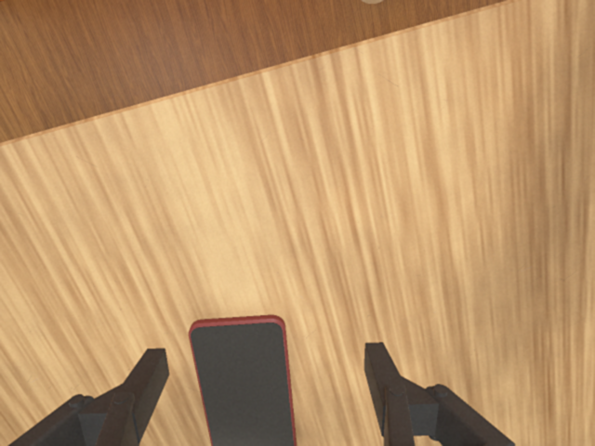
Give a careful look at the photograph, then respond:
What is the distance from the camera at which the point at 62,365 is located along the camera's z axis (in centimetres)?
28.9

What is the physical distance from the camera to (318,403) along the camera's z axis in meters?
0.306

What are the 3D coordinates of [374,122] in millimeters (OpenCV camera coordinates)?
(46, -60, 227)

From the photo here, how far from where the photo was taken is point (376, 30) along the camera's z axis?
32.79 inches

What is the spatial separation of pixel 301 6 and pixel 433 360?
2.548 ft

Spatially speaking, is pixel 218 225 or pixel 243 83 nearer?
pixel 243 83

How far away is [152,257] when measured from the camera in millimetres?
257

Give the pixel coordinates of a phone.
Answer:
[244,380]

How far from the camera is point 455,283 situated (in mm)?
268

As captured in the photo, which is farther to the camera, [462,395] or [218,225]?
[462,395]

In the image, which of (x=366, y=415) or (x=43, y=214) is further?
(x=366, y=415)

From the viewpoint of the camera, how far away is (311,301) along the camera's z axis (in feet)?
0.891

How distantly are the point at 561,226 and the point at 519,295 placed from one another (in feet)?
0.184

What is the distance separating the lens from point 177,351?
0.286m

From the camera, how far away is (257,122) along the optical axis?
0.226m

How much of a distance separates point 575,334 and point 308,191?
0.231m

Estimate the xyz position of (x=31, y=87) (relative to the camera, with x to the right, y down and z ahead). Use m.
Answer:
(-0.604, -0.307, 0.865)

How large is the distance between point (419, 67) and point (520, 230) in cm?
12.8
